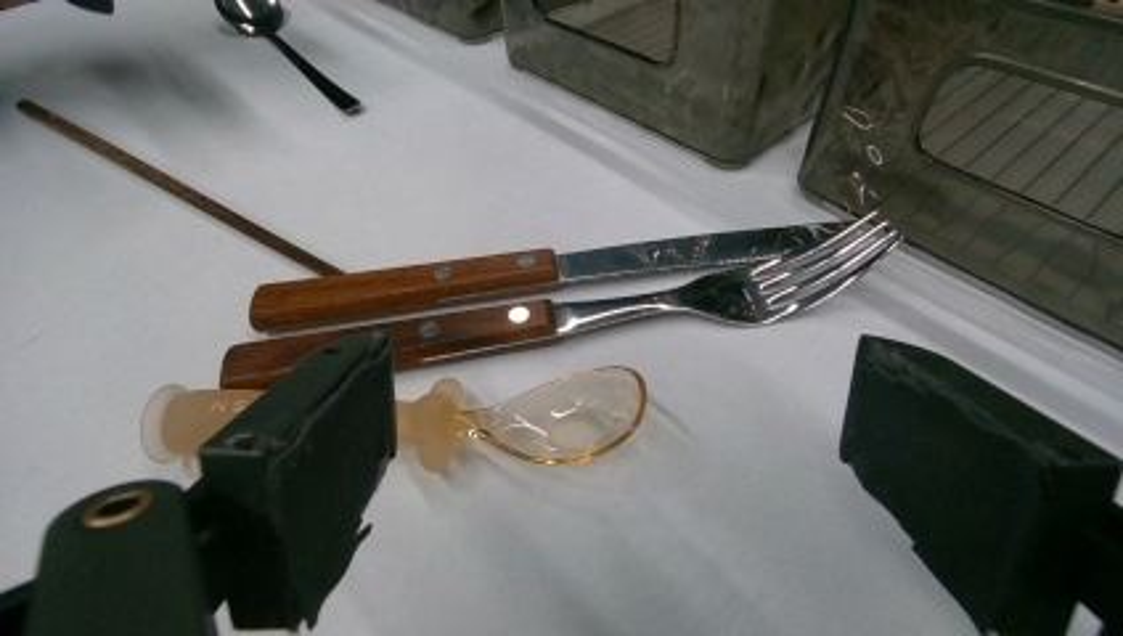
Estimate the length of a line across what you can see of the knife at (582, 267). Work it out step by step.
Actual span: about 18.8 cm
Endpoints: (251, 310), (832, 235)
Span in the image = sqrt((832 - 251)^2 + (310 - 235)^2) = 586 px
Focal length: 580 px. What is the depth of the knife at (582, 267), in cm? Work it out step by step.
Distance from the camera = focal length * actual span / span in the image = 580 * 18.8 / 586 = 18.6 cm
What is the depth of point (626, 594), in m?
0.125
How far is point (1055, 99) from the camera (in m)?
0.140
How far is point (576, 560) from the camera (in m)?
0.131
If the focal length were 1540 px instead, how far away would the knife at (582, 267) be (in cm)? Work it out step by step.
Distance from the camera = focal length * actual span / span in the image = 1540 * 18.8 / 586 = 49.4 cm
